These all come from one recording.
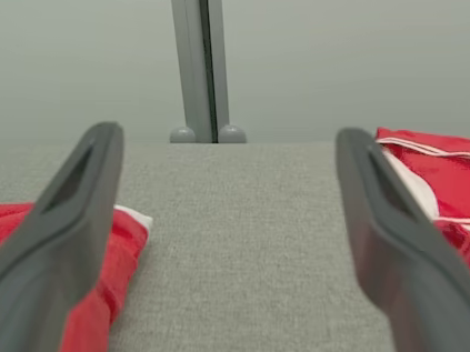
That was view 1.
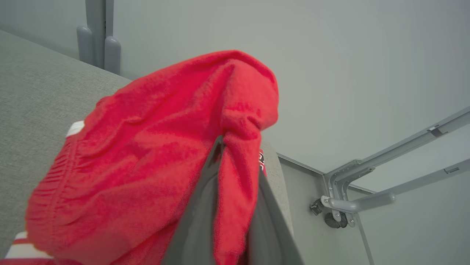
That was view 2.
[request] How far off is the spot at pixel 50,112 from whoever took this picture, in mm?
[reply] approx. 175 millimetres
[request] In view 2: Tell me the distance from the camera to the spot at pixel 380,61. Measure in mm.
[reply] approx. 482 millimetres
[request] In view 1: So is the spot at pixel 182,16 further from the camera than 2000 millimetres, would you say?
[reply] no
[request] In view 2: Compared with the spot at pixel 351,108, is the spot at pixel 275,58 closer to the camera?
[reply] yes
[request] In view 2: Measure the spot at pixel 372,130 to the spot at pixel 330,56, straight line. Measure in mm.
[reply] approx. 377 millimetres
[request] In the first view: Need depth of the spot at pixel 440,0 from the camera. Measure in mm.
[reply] approx. 663 millimetres
